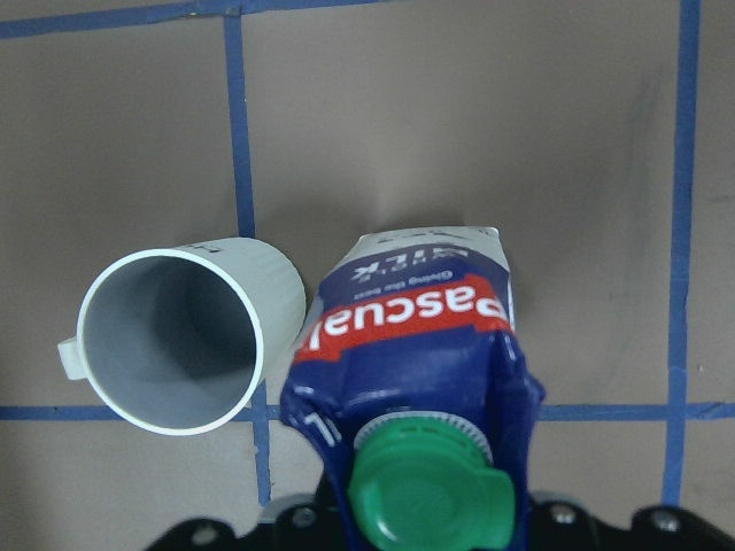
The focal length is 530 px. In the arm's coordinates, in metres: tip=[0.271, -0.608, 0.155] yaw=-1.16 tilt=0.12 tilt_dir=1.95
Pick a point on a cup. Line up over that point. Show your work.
Cup: at (182, 326)
Going straight down, the gripper lands at: (423, 351)
Error right in the picture ≈ -0.141 m
Error up in the picture ≈ 0.017 m
Picture right, in the arm's axes = (cos(yaw), sin(yaw)) = (cos(-1.16), sin(-1.16)) = (0.399, -0.917)
Picture up, in the arm's axes = (-sin(yaw), cos(yaw)) = (0.917, 0.399)
Move = error right × picture right + error up × picture up = -0.141 × (0.399, -0.917) + 0.017 × (0.917, 0.399) = (-0.041, 0.136) m
Goal = tip + move = (0.271, -0.608) + (-0.041, 0.136) = (0.230, -0.472) m
Distance to move = √((-0.041)² + 0.136²) = 0.142 m
Lined up before moving (within 0.02 m)? 0.142 ≥ 0.02, so no
